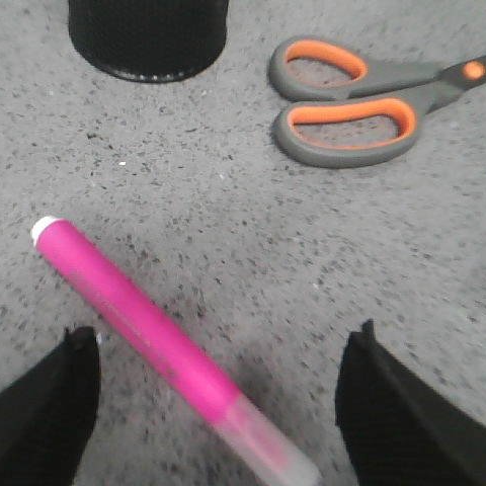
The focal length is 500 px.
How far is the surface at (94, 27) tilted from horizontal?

Approximately 73 degrees.

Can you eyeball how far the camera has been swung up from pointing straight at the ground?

Approximately 27 degrees.

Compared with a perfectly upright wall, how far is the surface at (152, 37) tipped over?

Approximately 13 degrees.

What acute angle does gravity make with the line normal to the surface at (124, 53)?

Approximately 59 degrees.

